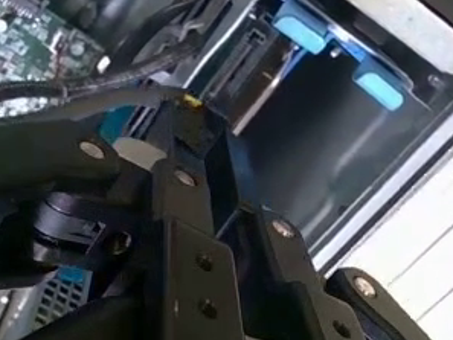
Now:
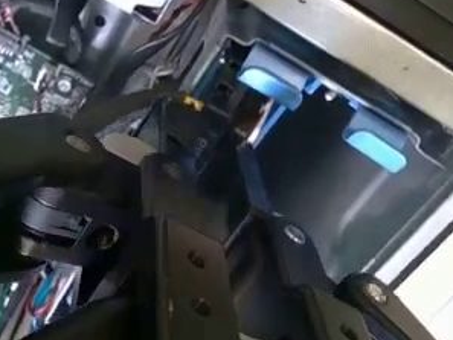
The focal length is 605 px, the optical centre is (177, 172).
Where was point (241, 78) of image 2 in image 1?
[276, 25]
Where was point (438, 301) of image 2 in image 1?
[399, 265]
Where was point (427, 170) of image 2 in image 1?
[417, 113]
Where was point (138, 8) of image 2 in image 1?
out of view
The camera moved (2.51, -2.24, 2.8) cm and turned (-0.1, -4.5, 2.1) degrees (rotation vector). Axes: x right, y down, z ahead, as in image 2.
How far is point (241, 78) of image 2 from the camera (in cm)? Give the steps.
In image 1: (276, 25)
Lens distortion: small
Without the rotation = (276, 25) rotated by (0.1, 4.5, -2.1) degrees = (320, 17)
Shift in x = 320 - 241 = 79 px
Pixels from centre = 320 - 177 = 143 px
Depth = (focal length * move right - pixels from centre * move ahead) / shift = (605 * 2.51 - 143 * 2.8) / 79 = (1518.55 - 400.4) / 79 = 1118.15 / 79 = 14.2 cm
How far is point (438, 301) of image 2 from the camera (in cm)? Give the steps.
In image 1: (399, 265)
Lens distortion: small
Without the rotation = (399, 265) rotated by (0.1, 4.5, -2.1) degrees = (458, 258)
Shift in y = 258 - 301 = -43 px
Pixels from centre = 258 - 172 = 86 px
Depth = (focal length * move down - pixels from centre * move ahead) / shift = (605 * (-2.24) - 86 * 2.8) / (-43) = (-1355.2 - 240.8) / (-43) = -1596 / (-43) = 37.1 cm
